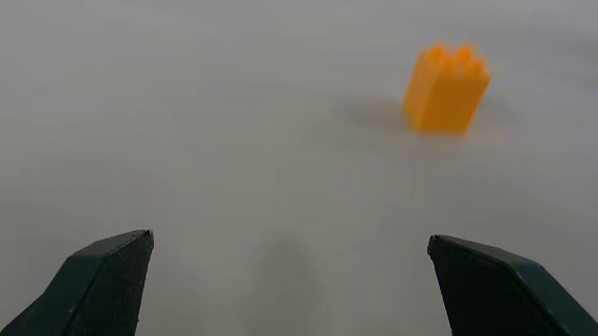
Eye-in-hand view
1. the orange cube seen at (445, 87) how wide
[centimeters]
4.2 cm
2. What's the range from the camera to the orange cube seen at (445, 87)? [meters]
0.222 m
